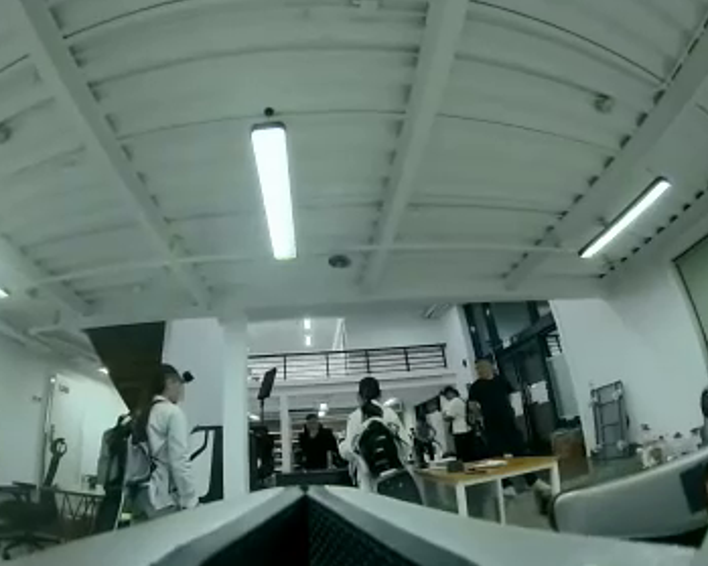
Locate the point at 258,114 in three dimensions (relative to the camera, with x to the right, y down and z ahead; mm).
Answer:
(-525, -1012, 1675)

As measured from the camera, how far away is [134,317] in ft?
9.715

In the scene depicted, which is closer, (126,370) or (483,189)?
(483,189)

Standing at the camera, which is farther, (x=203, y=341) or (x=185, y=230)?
(x=203, y=341)

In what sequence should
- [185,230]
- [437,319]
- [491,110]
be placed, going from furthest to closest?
1. [437,319]
2. [185,230]
3. [491,110]

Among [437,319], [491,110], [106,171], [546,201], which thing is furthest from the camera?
[437,319]

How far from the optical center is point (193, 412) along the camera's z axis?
2995 mm

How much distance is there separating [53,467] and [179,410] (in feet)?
6.340

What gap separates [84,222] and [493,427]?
457.0cm

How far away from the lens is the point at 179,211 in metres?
2.180

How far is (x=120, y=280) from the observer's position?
9.042ft

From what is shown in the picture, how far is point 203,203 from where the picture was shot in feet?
7.120

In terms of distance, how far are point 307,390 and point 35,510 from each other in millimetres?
5126

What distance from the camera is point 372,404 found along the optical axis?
90.73 inches

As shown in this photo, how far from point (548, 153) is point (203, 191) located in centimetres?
259.4

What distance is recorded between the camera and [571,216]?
2817mm

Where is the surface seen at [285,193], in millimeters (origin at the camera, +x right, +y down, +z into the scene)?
(-413, -562, 1859)

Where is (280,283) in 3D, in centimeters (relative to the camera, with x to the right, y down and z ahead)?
(-81.1, -1.1, 336.5)

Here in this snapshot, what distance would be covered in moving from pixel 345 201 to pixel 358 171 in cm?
30.4

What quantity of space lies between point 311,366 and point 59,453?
475.3cm

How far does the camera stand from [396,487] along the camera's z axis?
1.860 metres

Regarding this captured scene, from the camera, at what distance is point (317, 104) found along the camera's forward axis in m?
1.699
